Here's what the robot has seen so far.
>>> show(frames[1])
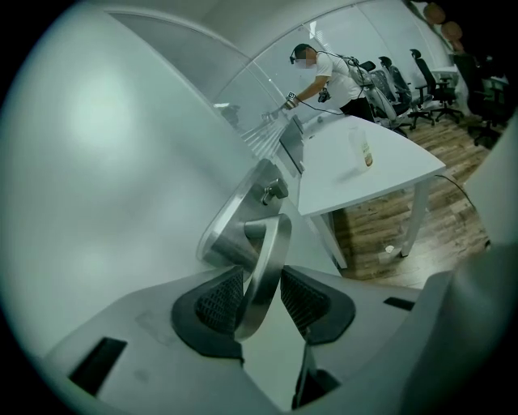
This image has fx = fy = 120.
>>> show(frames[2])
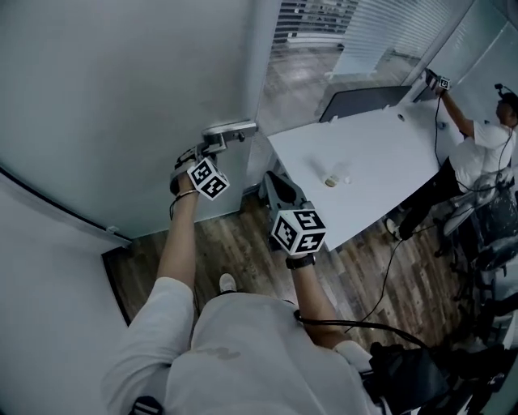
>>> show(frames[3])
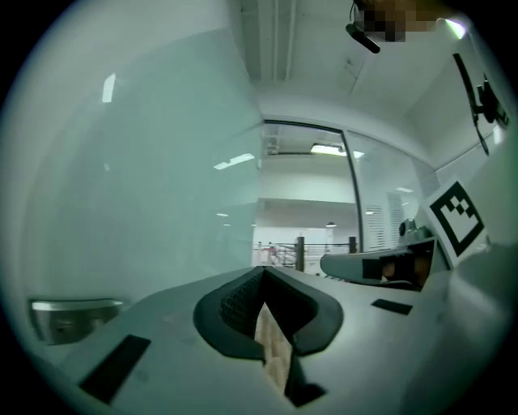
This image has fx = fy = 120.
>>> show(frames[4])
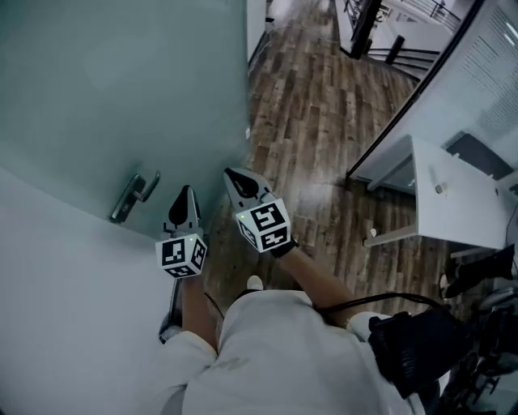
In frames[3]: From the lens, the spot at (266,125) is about 1.122m away.
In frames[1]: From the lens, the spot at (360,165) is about 0.390m away.
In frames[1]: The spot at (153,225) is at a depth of 0.159m.
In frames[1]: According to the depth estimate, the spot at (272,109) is 0.866m from the camera.
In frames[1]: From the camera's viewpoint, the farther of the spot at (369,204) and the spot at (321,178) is the spot at (369,204).
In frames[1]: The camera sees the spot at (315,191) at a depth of 0.526m.
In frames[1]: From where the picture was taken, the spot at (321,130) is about 1.103m away.
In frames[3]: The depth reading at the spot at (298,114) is 1.112m.
